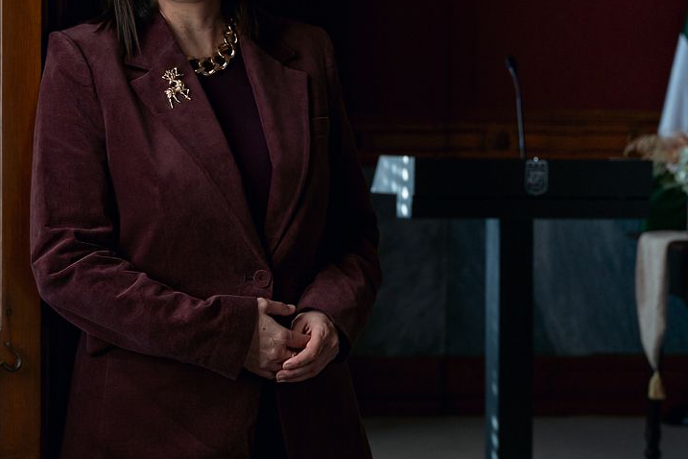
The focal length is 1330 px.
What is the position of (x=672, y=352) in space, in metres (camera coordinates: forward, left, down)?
(5.25, -1.30, 0.49)

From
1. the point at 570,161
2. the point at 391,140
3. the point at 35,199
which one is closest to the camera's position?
the point at 35,199

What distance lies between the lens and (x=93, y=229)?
1.74m

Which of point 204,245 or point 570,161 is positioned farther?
point 570,161

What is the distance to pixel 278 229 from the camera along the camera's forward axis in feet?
6.02

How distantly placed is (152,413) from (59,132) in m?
0.39

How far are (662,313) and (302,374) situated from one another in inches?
99.7

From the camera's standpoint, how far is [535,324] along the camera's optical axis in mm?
5259

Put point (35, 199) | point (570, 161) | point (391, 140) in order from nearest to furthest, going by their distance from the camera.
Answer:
point (35, 199) → point (570, 161) → point (391, 140)

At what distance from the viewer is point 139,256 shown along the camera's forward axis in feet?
5.82

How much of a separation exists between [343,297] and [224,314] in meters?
0.21

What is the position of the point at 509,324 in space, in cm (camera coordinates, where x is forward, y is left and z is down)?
(304, -38, 22)

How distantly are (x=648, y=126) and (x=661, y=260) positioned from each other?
4.51 feet

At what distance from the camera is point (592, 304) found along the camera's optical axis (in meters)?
5.27

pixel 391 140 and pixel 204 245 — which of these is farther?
pixel 391 140

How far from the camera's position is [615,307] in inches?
207

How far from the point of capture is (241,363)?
68.1 inches

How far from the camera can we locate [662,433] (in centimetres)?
487

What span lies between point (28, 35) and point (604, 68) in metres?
3.80

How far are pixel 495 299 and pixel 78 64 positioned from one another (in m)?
1.53

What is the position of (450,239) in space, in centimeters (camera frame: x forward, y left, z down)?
(521, -42, 4)

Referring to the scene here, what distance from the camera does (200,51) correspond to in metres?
1.88

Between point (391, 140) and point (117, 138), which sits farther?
point (391, 140)
